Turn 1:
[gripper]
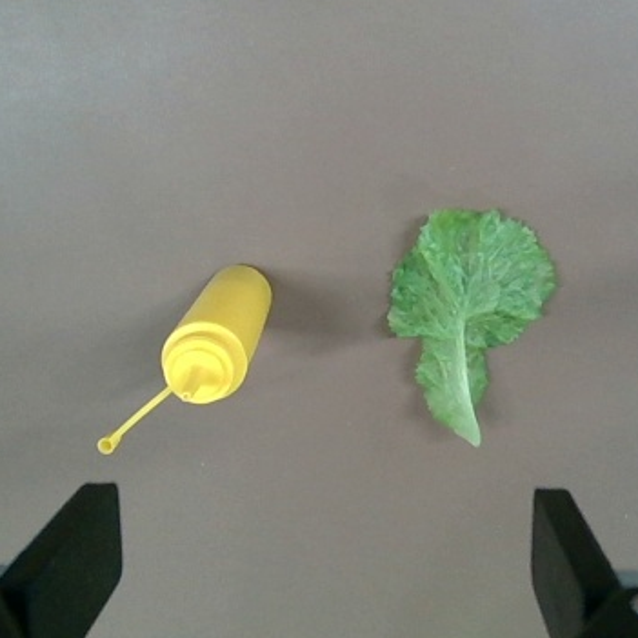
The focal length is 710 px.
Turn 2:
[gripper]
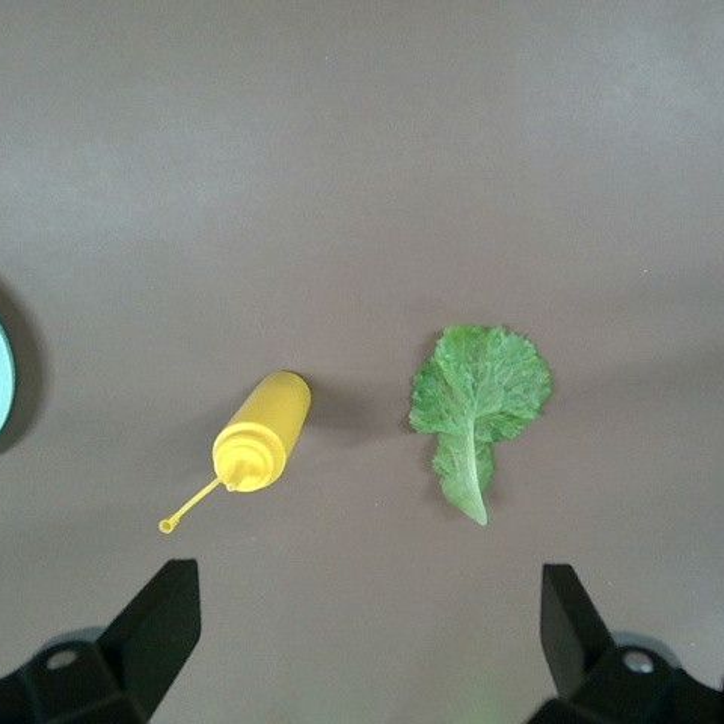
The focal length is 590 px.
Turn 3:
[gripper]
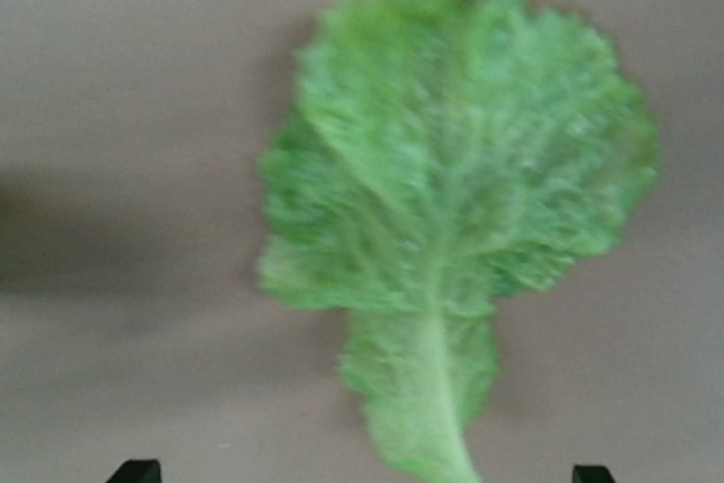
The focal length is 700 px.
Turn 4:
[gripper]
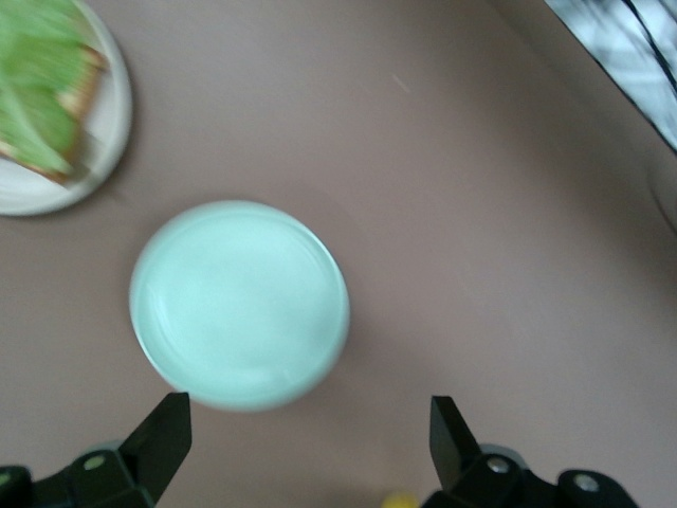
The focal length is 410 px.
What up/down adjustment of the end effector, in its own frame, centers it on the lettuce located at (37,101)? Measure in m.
up: 0.164
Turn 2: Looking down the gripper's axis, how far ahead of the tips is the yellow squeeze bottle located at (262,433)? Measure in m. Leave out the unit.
0.209
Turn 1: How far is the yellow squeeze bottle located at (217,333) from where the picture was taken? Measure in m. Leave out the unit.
0.383
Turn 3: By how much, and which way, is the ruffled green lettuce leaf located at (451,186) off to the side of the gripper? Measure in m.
right: 0.021
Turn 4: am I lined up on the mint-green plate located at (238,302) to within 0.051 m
No
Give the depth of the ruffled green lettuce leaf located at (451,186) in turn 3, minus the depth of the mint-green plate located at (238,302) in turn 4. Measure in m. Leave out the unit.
-0.208
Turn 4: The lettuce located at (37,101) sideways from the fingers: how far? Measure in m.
left: 0.230
